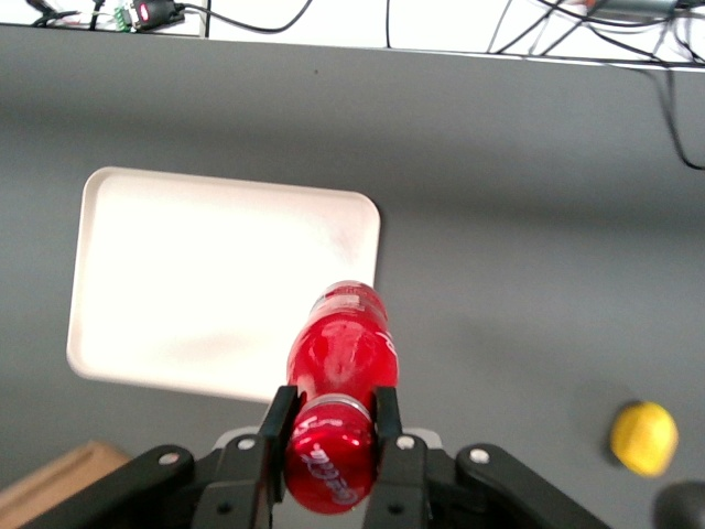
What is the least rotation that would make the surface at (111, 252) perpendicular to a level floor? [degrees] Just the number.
89
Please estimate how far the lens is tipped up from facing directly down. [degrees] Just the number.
2
